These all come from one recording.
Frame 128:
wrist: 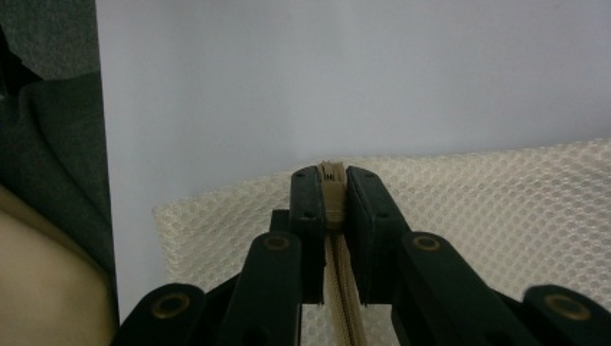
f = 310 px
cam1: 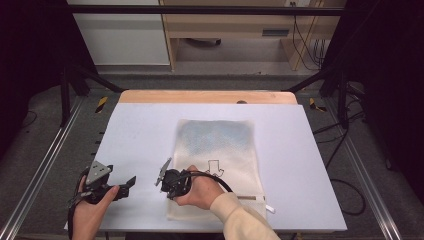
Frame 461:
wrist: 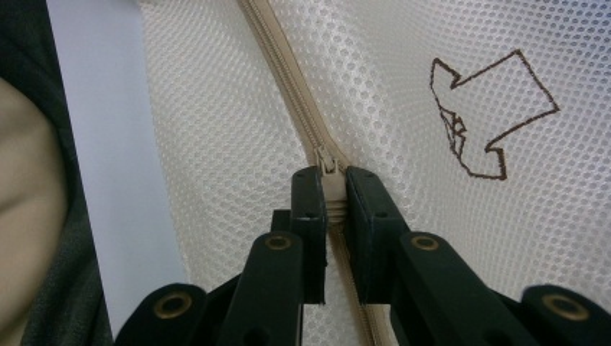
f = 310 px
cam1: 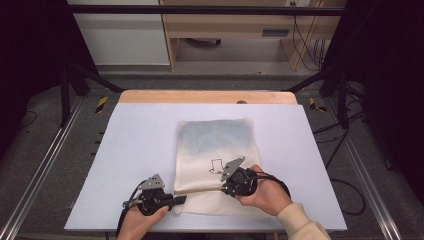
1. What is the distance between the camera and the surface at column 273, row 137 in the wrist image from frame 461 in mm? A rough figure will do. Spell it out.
One hundred twelve millimetres
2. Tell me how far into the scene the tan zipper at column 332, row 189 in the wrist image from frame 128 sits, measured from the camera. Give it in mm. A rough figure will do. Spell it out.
Ninety-six millimetres
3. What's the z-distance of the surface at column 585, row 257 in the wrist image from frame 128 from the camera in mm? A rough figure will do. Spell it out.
Ninety-eight millimetres
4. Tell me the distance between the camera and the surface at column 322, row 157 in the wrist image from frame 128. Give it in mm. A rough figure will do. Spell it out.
One hundred thirty-three millimetres
